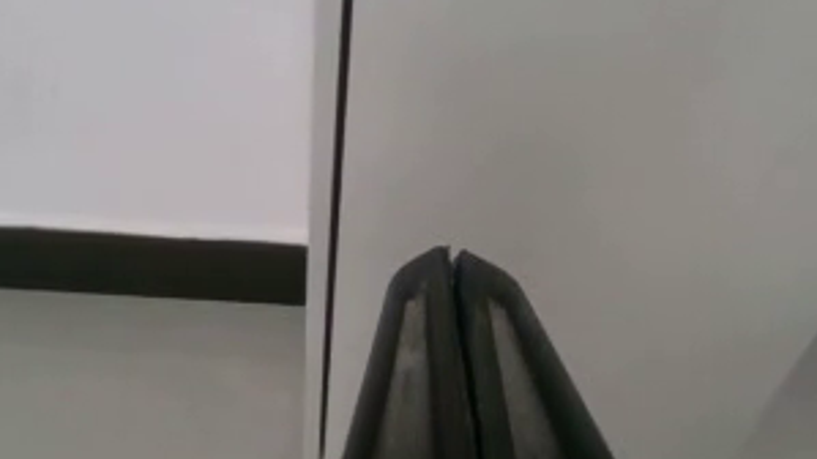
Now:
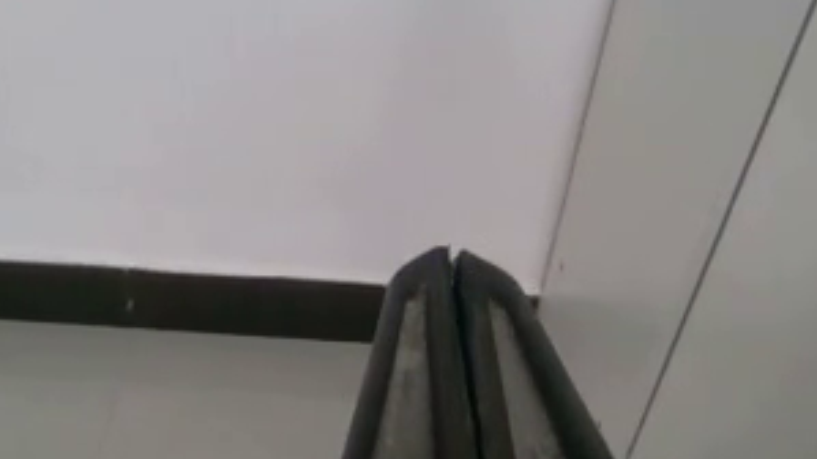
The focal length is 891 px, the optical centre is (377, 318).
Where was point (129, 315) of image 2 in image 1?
out of view
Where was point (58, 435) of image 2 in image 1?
out of view
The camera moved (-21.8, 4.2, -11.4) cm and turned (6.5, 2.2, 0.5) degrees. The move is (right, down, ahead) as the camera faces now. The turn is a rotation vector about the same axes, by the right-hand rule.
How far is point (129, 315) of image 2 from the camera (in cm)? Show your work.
Same point in image 1: out of view, so can't triangulate
Estimated depth ~ 78.1 cm
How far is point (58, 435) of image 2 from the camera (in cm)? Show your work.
Same point in image 1: out of view, so can't triangulate
Estimated depth ~ 71.4 cm
